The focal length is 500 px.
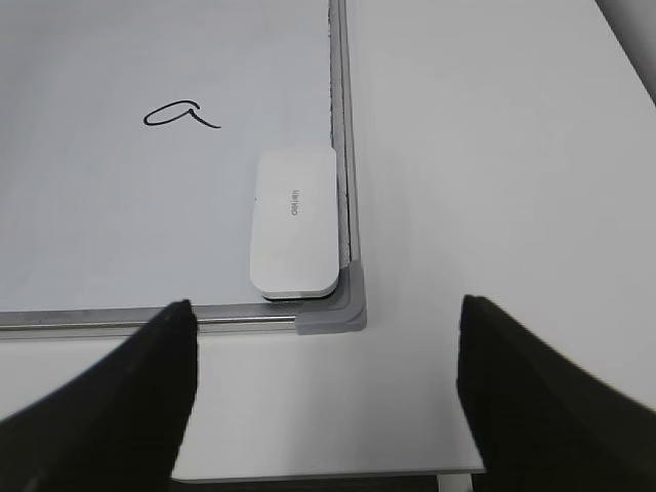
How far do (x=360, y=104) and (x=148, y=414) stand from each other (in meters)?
0.416

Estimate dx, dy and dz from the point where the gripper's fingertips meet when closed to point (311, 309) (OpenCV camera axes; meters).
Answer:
(-0.012, 0.031, 0.225)

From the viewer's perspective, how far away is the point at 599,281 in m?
0.360

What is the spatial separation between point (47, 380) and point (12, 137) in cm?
25.0

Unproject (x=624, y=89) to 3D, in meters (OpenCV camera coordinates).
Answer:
(0.269, -0.126, 0.464)

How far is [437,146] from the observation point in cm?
44.0

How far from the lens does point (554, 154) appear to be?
42.7cm

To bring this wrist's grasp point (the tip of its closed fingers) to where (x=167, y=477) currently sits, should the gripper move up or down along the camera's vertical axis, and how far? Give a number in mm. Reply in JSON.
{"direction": "down", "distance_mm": 25}

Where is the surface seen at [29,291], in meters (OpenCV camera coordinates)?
(-0.224, 0.048, 0.378)

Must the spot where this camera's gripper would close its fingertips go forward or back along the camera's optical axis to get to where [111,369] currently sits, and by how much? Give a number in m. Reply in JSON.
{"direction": "back", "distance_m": 0.035}

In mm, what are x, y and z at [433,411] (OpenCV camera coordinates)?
(65, 116, 318)

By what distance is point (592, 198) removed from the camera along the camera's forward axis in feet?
1.310

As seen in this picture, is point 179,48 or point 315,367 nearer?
point 315,367

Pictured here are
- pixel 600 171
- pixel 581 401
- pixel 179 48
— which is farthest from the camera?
pixel 179 48

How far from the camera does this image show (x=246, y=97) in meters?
0.484

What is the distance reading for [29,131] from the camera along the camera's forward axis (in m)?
0.474

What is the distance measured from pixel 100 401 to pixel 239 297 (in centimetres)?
29.0

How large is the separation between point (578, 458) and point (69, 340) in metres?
0.365

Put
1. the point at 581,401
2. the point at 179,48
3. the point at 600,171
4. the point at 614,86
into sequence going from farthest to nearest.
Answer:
the point at 179,48 → the point at 614,86 → the point at 600,171 → the point at 581,401

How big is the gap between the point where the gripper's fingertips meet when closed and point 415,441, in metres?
0.221

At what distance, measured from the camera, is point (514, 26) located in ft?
1.726

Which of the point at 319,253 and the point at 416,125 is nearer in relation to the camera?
the point at 319,253

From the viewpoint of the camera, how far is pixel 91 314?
14.27 inches

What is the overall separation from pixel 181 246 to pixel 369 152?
0.580 ft

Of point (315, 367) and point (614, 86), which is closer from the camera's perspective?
point (315, 367)

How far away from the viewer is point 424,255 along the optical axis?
1.245 feet

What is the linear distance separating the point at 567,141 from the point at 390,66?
0.181 metres
